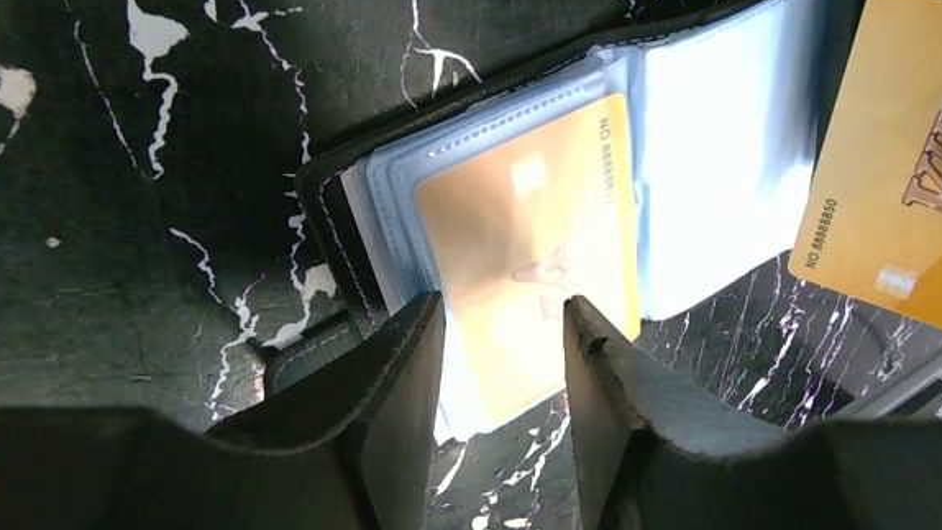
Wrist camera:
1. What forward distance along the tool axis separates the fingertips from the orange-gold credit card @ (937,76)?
37 millimetres
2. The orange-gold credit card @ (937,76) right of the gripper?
yes
